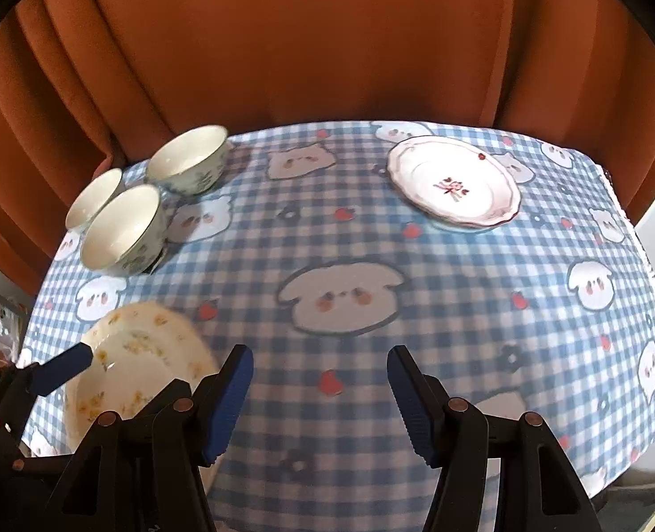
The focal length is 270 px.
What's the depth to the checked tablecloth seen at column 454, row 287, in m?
Seen from the camera, the checked tablecloth seen at column 454, row 287 lies at a depth of 0.250 meters.
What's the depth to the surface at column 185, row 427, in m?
Seen from the camera, the surface at column 185, row 427 lies at a depth of 0.060 meters.
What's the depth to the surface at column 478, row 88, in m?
Seen from the camera, the surface at column 478, row 88 lies at a depth of 0.336 meters.
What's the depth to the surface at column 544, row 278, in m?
Seen from the camera, the surface at column 544, row 278 lies at a depth of 0.245 meters.
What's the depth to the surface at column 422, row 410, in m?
Seen from the camera, the surface at column 422, row 410 lies at a depth of 0.073 meters.
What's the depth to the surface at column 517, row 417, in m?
Seen from the camera, the surface at column 517, row 417 lies at a depth of 0.173 meters.
